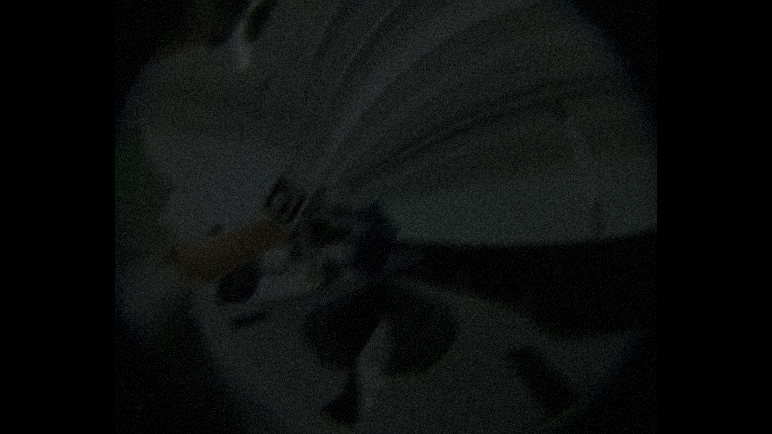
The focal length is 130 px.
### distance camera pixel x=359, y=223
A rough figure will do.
23 centimetres

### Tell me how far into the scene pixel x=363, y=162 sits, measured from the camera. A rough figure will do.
103 centimetres

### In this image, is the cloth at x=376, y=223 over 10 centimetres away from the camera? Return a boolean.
true

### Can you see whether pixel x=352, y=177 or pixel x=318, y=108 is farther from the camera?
pixel x=318, y=108

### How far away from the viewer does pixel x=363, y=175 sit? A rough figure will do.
126 centimetres

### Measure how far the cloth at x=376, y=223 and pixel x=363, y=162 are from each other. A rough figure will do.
91 centimetres

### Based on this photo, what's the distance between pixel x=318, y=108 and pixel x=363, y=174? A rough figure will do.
174 centimetres

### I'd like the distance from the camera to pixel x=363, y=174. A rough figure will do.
125 centimetres

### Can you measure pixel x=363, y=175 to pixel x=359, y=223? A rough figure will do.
113 centimetres

